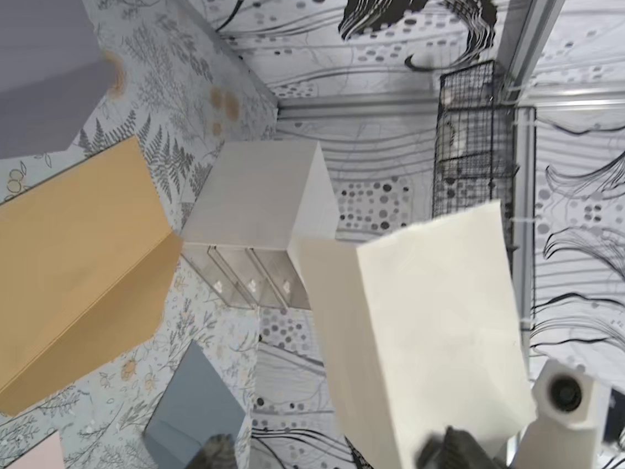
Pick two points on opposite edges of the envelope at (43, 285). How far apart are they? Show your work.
Real size ≈ 14.2 cm
Opposite edges: (1, 204), (90, 372)
Apparent size = √((90 - 1)² + (372 - 204)²) = 190 px
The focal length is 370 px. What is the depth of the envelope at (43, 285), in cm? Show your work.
Depth = focal length · real size / apparent size = 370 · 14.2 / 190 = 27.7 cm
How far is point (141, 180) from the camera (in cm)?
39.8
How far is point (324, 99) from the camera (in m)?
0.726
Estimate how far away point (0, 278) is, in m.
0.272
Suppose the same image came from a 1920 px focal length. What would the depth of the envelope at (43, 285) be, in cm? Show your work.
Depth = focal length · real size / apparent size = 1920 · 14.2 / 190 = 143.5 cm
